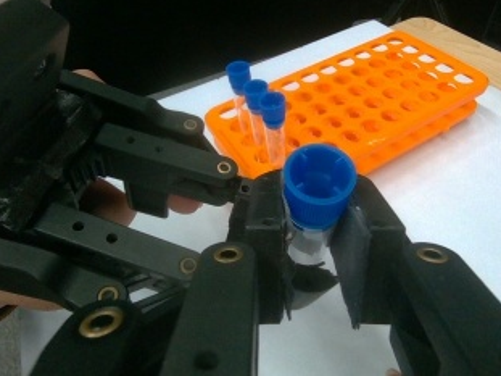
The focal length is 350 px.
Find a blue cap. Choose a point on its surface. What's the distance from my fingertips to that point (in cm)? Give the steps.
Where the fingertips would meet: at (302, 202), depth: about 11.2 cm
Blue cap: at (319, 170), depth: about 9.1 cm
Ahead = object depth - fingertip depth = 9.1 - 11.2 = -2.1 cm
Right of the fingertips: about 0.3 cm
Down from the fingertips: about -1.0 cm
Total distance = sqrt(ahead^2 + right^2 + down^2) = sqrt((-2.1)^2 + 0.3^2 + (-1.0)^2) = 2.3 cm
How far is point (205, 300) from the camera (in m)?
0.057
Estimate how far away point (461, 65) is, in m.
0.334
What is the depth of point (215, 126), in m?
0.309
